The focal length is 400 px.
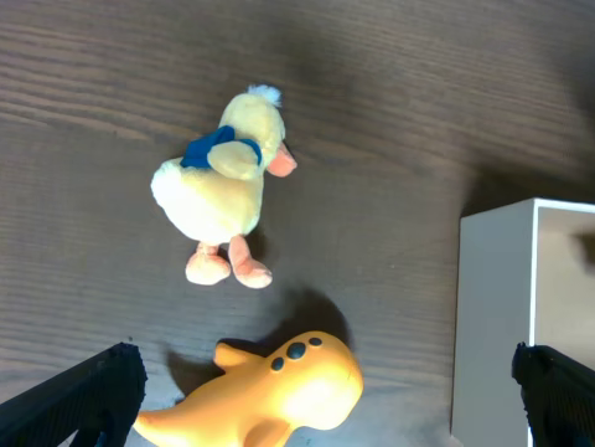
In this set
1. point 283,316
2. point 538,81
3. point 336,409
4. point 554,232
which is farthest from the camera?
point 538,81

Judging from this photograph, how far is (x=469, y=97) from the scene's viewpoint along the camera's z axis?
0.368m

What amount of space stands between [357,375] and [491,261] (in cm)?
13.1

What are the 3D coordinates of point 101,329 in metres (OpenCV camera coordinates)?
(-0.147, 0.080, 0.313)

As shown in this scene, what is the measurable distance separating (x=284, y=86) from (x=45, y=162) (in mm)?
199

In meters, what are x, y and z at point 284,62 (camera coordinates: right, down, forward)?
(-0.011, -0.140, 0.354)

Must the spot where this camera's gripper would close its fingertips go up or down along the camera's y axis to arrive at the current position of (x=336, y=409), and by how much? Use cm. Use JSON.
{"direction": "down", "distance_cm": 9.0}

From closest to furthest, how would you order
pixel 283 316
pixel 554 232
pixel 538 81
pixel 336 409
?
1. pixel 336 409
2. pixel 283 316
3. pixel 554 232
4. pixel 538 81

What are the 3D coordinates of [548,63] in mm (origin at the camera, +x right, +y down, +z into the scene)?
(250, -159, 381)

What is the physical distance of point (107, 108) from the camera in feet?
1.097

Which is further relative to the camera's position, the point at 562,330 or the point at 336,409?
the point at 562,330

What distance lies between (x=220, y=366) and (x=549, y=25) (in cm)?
44.7

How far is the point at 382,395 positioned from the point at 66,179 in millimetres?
305

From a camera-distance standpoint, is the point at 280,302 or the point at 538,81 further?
the point at 538,81

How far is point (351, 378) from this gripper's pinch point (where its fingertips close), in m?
0.192

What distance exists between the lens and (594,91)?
0.383 meters

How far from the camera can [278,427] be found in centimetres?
25.7

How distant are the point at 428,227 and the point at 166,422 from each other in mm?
248

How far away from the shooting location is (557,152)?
14.59 inches

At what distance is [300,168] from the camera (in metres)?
0.344

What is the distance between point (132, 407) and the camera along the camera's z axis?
0.313 feet

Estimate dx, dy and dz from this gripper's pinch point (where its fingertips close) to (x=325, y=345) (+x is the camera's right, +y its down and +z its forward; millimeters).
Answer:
(13, 50, 180)

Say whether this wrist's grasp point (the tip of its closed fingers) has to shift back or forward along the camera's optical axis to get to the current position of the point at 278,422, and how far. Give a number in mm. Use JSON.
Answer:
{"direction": "forward", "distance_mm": 163}

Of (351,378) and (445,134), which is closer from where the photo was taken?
(351,378)

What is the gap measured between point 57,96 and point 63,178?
0.219 feet

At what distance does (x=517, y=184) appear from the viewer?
36.2 cm

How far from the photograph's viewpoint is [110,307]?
316 mm
